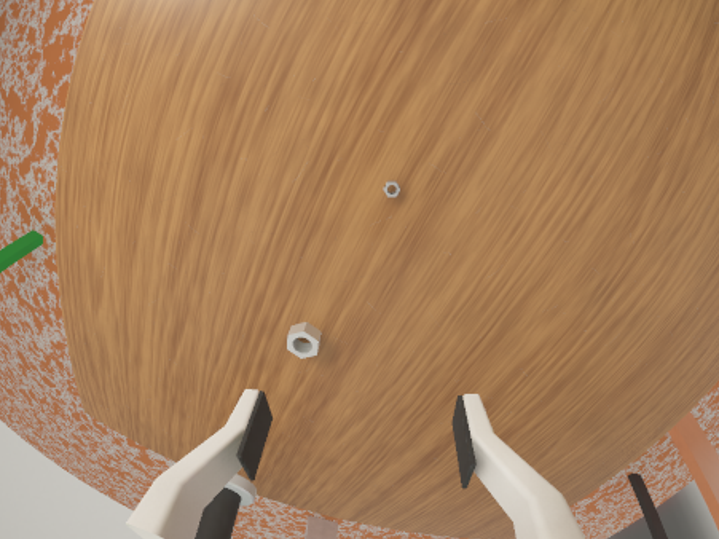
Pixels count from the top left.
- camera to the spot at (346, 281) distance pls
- The scene depth at the spot at (346, 281) is 10.1 inches.
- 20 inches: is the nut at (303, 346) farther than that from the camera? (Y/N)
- N.
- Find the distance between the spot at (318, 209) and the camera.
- From the viewpoint of this photo, the spot at (318, 209) is 9.2 inches away.
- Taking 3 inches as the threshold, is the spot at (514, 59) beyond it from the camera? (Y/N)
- Y.
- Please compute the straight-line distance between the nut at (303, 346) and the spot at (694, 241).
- The actual distance between the nut at (303, 346) and the spot at (694, 241) is close to 14.9 inches.
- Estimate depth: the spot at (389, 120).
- From the lens, the spot at (389, 120) is about 8.0 inches away.
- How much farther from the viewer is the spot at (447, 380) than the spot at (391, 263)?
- The range offset of the spot at (447, 380) beyond the spot at (391, 263) is 1.9 inches.
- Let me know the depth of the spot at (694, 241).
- Along the camera's viewing axis, the spot at (694, 241) is 8.3 inches out.
